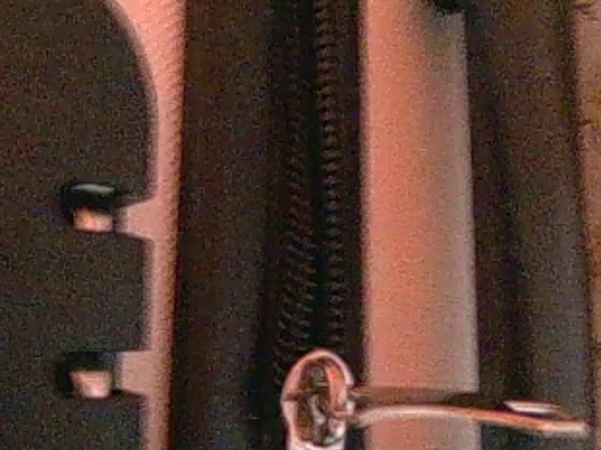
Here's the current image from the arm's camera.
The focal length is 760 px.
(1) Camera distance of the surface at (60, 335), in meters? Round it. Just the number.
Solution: 0.08
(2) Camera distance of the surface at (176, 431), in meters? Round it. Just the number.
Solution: 0.10
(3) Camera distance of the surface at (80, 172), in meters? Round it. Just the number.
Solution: 0.08
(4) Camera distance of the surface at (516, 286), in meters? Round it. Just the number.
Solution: 0.14
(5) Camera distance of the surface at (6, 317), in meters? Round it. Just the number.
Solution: 0.07
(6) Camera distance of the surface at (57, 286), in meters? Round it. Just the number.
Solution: 0.08
